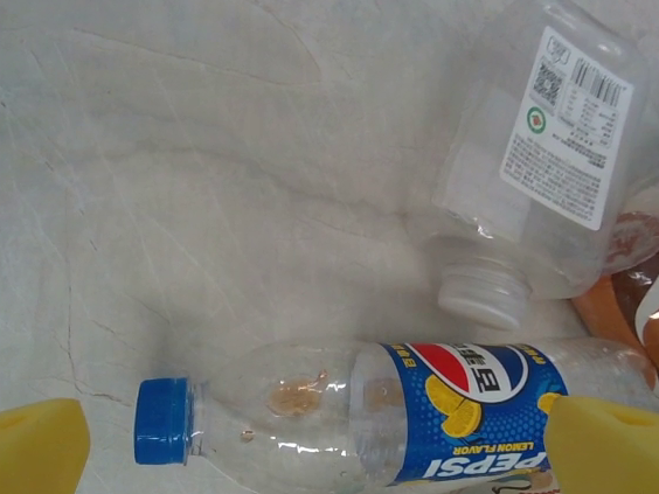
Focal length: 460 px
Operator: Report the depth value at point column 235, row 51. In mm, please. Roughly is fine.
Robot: 227 millimetres
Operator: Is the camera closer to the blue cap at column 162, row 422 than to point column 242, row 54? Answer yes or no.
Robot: yes
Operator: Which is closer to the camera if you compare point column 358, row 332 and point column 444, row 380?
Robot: point column 444, row 380
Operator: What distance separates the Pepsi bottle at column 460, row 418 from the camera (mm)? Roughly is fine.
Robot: 174 millimetres
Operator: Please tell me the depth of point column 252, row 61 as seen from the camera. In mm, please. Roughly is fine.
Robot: 230 millimetres
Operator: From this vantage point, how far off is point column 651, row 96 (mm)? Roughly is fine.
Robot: 318 millimetres
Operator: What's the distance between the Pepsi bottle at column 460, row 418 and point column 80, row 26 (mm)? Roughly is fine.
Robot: 236 millimetres
